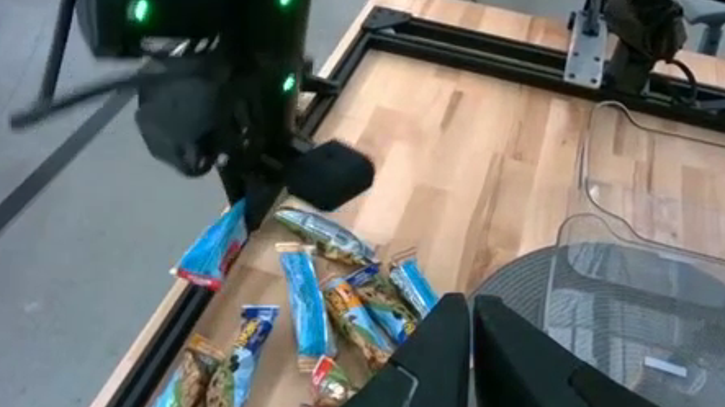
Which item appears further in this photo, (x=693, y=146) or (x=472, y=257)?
(x=693, y=146)

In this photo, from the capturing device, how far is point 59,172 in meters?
1.79

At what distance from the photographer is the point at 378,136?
0.66 meters

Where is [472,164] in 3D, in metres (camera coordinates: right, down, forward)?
(0.133, -0.047, 0.630)

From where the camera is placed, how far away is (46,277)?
5.061 ft

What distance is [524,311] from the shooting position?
50.2 centimetres

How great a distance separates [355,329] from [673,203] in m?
0.40

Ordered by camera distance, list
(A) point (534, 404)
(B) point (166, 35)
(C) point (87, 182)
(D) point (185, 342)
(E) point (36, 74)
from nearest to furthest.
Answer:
(A) point (534, 404) → (B) point (166, 35) → (D) point (185, 342) → (C) point (87, 182) → (E) point (36, 74)

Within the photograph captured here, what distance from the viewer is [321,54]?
2.15m

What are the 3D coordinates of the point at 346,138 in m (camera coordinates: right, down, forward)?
(-0.018, -0.080, 0.660)

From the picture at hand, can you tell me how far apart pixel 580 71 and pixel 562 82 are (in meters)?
0.03

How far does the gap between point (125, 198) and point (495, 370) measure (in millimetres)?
1798

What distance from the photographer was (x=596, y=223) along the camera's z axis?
569 mm

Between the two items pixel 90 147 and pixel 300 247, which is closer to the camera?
pixel 300 247

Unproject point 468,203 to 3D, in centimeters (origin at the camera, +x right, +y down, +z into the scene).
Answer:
(12.1, 0.0, 59.1)

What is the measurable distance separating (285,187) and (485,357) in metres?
0.30

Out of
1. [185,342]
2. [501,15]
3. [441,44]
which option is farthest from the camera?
[501,15]

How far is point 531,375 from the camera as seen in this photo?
68mm

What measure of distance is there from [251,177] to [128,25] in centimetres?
13.5

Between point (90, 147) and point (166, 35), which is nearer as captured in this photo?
point (166, 35)

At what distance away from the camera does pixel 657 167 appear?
62.1 cm

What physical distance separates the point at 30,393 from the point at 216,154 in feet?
4.28

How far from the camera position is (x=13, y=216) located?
1.69m
